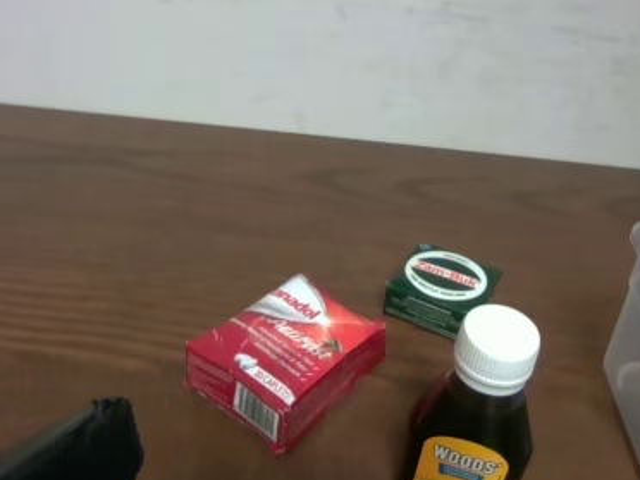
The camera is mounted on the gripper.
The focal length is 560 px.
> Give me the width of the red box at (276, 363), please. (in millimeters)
80 mm
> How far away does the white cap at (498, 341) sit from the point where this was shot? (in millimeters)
204 mm
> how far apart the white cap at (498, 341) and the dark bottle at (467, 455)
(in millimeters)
54 mm
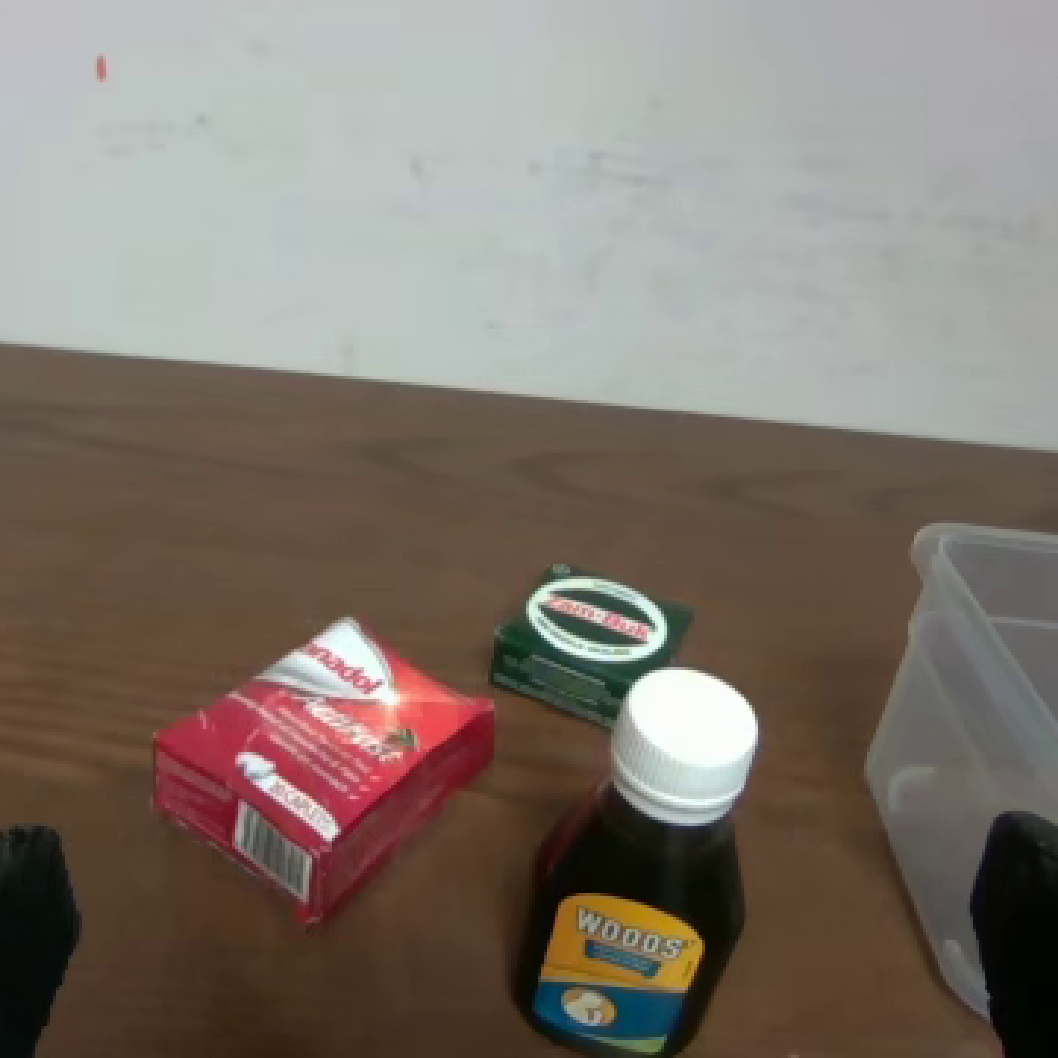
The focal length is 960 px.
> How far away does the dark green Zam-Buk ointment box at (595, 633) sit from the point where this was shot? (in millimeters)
371 mm
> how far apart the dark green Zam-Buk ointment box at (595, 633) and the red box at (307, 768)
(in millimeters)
133 mm
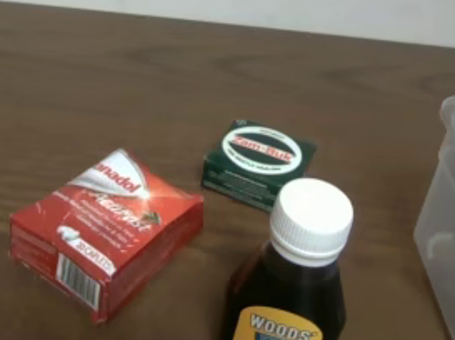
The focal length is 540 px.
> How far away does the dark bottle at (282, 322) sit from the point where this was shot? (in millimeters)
222 mm
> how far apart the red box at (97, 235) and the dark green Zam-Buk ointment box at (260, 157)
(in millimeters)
134 mm
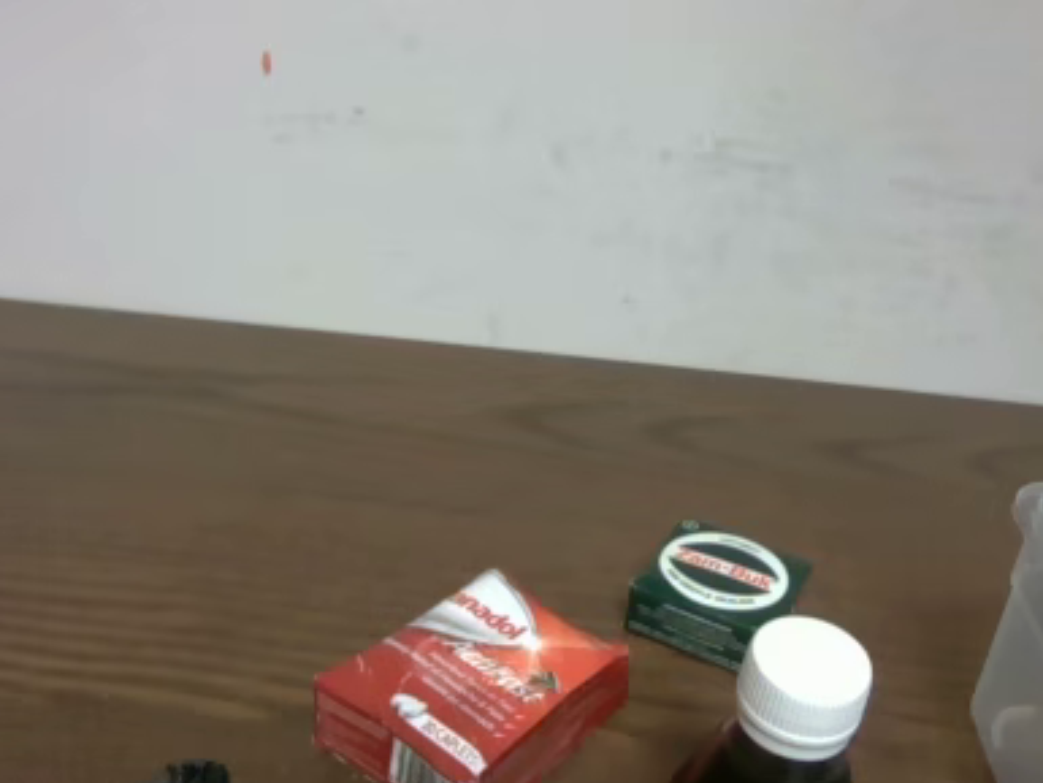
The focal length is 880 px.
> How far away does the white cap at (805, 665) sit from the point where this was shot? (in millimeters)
206 mm
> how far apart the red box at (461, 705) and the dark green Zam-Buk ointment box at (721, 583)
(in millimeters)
131 mm
